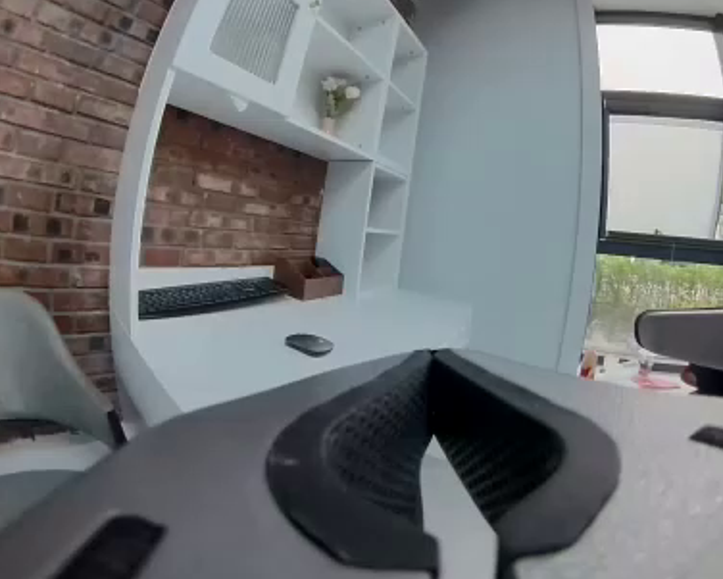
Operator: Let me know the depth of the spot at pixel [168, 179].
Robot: It's about 29.6in away.
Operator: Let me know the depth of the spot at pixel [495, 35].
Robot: It's about 43.0in away.
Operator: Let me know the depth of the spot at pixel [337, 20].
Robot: It's about 34.4in away.
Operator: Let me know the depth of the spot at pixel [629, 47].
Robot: It's about 34.8in away.
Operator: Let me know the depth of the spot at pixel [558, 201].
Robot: It's about 43.2in away.
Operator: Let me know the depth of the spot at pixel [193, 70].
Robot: It's about 17.2in away.
